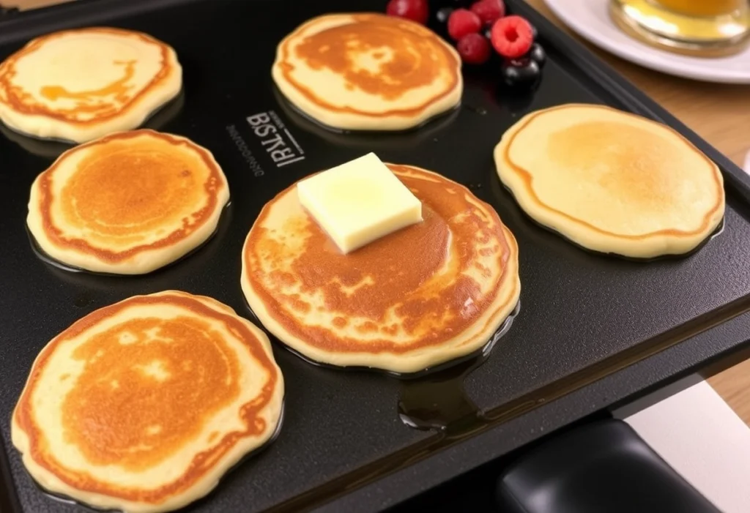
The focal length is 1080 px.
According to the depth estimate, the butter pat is 0.415 meters from the camera.
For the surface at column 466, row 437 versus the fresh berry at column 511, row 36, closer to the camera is the surface at column 466, row 437.
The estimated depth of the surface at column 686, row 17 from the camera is 0.535 meters.
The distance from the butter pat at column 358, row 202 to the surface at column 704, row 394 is 0.164 meters.
